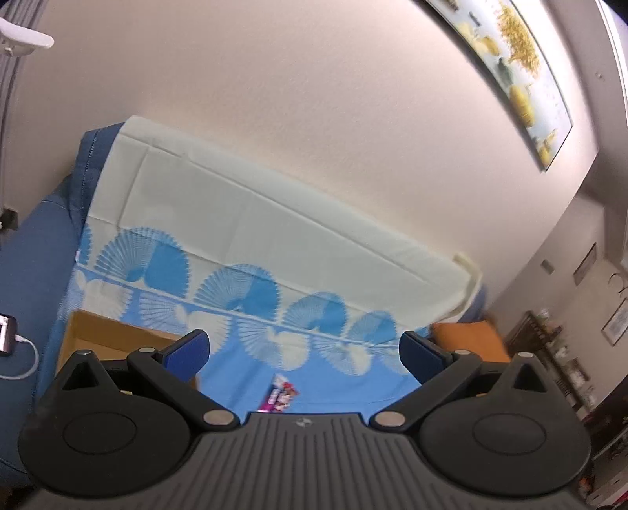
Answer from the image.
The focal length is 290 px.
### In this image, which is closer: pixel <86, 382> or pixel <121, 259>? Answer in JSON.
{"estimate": "pixel <86, 382>"}

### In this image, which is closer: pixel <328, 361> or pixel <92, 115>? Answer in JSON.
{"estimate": "pixel <92, 115>"}

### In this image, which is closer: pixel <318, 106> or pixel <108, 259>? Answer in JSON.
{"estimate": "pixel <108, 259>"}

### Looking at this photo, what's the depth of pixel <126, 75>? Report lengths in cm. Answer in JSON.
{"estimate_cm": 58.0}

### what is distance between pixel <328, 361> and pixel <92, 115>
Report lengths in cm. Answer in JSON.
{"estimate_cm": 111.4}

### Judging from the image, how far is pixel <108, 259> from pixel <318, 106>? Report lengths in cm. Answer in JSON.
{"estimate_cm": 74.5}

